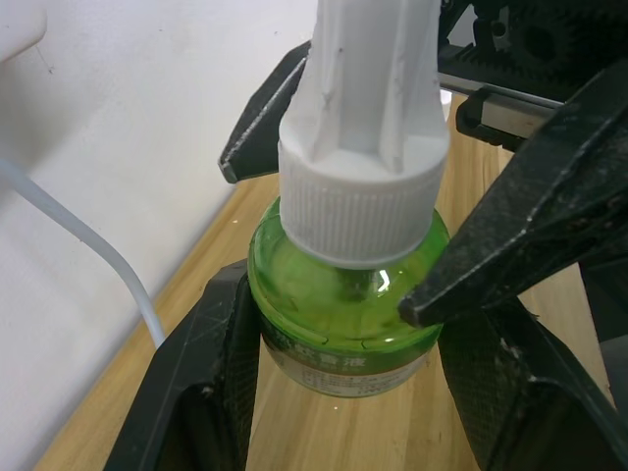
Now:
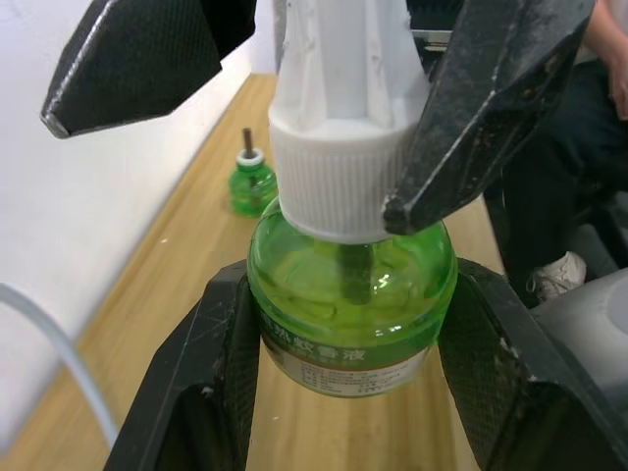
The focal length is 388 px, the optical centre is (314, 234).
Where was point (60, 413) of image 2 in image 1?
[135, 366]
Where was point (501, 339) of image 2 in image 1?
on the gripper
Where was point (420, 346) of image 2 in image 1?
on the gripper
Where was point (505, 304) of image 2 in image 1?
on the gripper
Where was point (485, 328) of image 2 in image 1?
on the gripper
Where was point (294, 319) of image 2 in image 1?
moved
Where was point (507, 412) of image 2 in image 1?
on the gripper
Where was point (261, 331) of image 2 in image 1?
on the gripper
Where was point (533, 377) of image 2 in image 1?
on the gripper
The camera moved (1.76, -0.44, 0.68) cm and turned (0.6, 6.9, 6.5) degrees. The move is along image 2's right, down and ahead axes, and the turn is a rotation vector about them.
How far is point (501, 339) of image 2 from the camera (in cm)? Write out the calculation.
In image 1: it moves with the camera, so can't triangulate
Depth by eye ≈ 6.2 cm
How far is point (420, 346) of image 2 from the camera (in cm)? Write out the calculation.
In image 1: it moves with the camera, so can't triangulate
Depth by eye ≈ 7.3 cm
